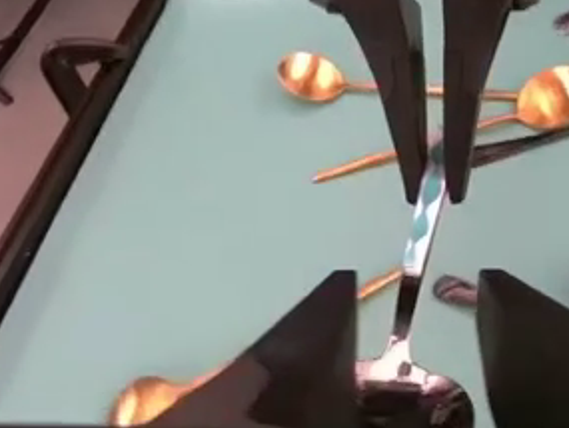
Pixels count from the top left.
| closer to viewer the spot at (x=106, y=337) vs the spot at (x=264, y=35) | spot at (x=106, y=337) |
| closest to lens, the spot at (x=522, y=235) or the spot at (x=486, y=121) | spot at (x=522, y=235) |
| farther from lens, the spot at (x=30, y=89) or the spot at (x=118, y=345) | spot at (x=30, y=89) |
